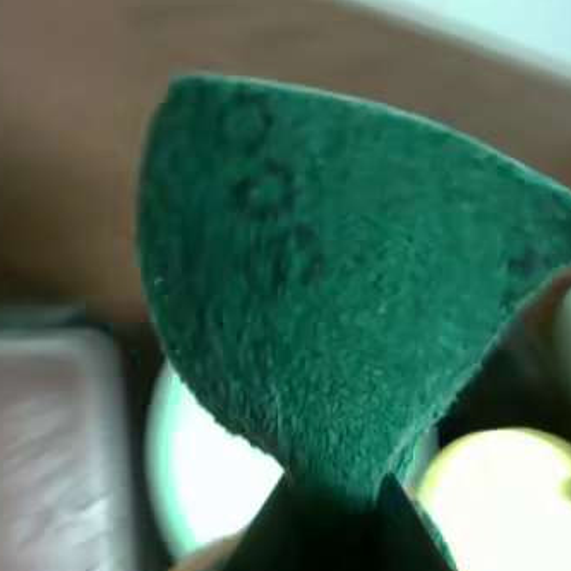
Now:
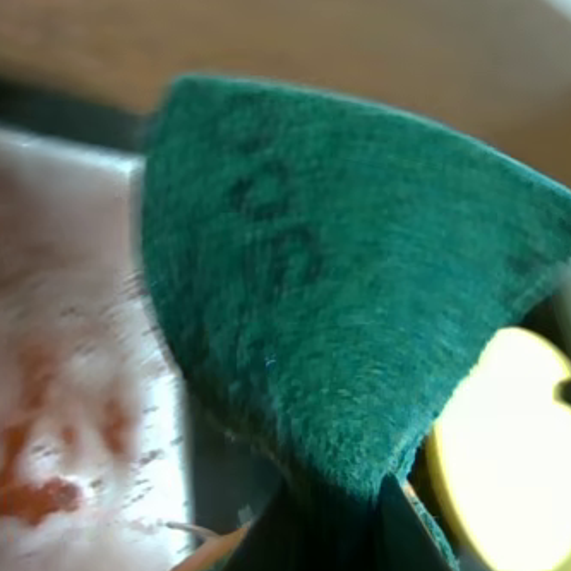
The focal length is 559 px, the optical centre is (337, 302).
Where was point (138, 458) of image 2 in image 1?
out of view
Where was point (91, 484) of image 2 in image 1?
out of view
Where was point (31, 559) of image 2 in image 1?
out of view
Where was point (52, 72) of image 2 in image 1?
out of view
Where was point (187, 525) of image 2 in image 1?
out of view
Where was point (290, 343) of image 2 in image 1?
moved
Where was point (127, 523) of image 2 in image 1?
out of view
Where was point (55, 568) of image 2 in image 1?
out of view
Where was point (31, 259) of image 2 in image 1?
out of view
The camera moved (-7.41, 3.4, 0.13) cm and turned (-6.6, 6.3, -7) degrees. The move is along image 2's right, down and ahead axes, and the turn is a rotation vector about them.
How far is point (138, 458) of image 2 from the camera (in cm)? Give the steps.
Same point in image 1: out of view, so can't triangulate
Depth ≈ 23.7 cm
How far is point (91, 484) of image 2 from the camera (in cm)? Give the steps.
Same point in image 1: out of view, so can't triangulate
Depth ≈ 22.3 cm
